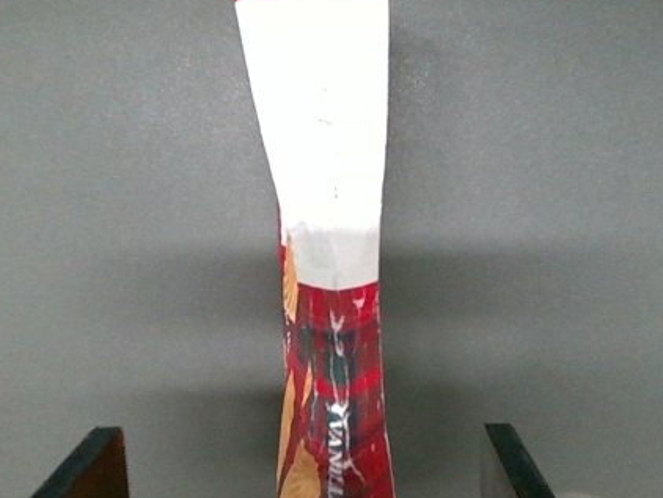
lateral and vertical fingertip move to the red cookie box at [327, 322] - Right by 0.01 meters / up by 0.03 meters.
